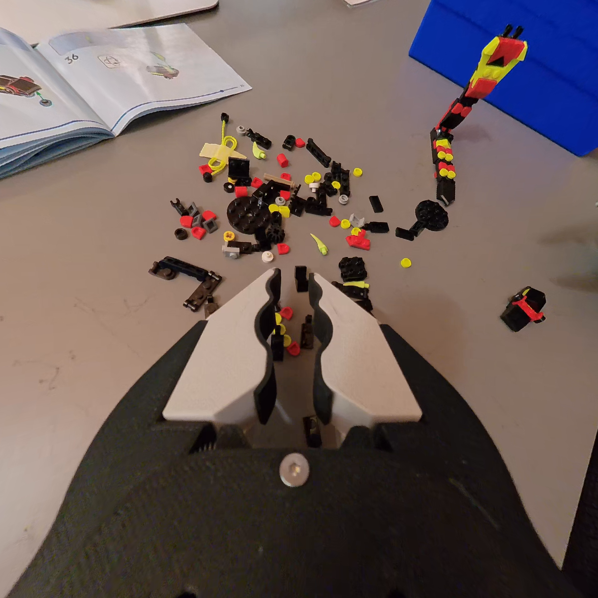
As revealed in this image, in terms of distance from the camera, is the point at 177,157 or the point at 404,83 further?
the point at 404,83

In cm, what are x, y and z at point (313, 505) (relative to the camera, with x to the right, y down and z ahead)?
(0.3, 3.7, 4.5)

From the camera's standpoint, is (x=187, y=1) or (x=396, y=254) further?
(x=187, y=1)

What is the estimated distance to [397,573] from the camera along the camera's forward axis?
0.038m

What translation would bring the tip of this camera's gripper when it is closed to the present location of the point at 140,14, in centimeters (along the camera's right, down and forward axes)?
(-14.8, -25.1, 8.1)

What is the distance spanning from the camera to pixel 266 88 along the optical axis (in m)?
0.243

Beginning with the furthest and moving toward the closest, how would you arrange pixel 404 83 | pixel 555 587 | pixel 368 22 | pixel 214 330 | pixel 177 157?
pixel 368 22, pixel 404 83, pixel 177 157, pixel 214 330, pixel 555 587

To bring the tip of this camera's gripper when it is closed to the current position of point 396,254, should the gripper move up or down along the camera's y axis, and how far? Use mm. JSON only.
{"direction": "up", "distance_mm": 22}

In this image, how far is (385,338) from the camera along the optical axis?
0.089 m

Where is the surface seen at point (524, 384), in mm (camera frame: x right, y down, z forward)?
(172, 65, 191)

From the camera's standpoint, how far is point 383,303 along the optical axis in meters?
0.189

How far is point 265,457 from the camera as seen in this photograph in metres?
0.052

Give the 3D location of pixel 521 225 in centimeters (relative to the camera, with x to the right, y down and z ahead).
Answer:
(22.7, -7.6, 25.6)

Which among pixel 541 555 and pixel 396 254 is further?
pixel 396 254

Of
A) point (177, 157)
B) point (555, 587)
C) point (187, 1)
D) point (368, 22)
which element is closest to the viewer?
point (555, 587)

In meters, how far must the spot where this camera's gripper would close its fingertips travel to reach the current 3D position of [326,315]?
0.058

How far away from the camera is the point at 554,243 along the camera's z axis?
0.257m

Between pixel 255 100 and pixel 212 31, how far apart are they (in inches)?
3.97

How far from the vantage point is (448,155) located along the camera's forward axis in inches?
10.02

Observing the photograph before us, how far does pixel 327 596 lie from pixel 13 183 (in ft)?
0.821

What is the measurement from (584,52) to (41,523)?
554 mm

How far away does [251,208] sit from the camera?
0.190m

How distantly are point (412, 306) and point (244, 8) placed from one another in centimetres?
37.2

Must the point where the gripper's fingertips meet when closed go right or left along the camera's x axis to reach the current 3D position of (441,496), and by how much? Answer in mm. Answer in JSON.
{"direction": "right", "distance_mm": 26}

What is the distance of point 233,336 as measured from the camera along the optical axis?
3.50 inches

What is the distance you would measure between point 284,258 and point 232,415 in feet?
0.437

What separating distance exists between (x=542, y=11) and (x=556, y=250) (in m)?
0.236
